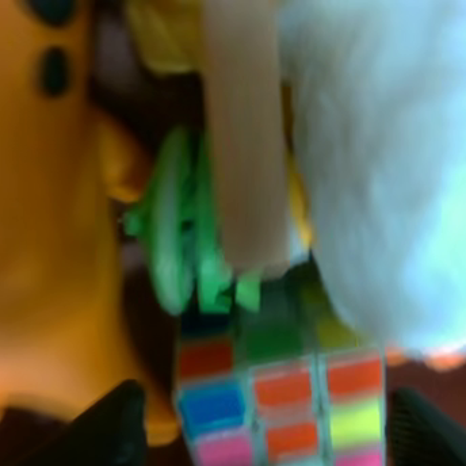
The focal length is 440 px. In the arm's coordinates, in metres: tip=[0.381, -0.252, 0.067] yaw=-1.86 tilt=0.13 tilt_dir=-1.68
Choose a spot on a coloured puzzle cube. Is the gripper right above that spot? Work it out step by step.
Coloured puzzle cube: at (282, 378)
Spot straight below the gripper: (257, 348)
Offset right in the picture ~ 0.006 m
Offset up in the picture ~ -0.007 m
Picture right, in the arm's axes = (cos(yaw), sin(yaw)) = (cos(-1.86), sin(-1.86)) = (-0.285, -0.958)
Picture up, in the arm's axes = (-sin(yaw), cos(yaw)) = (0.958, -0.285)
Move = offset right * picture right + offset up * picture up = 0.006 * (-0.285, -0.958) + (-0.007) * (0.958, -0.285) = (-0.008, -0.004) m
New position = tip + move = (0.381, -0.252) + (-0.008, -0.004) = (0.373, -0.256) m
Length of the move = sqrt((-0.008)**2 + (-0.004)**2) = 0.009 m
Lined up (within 0.02 m)? 0.009 < 0.02, so yes
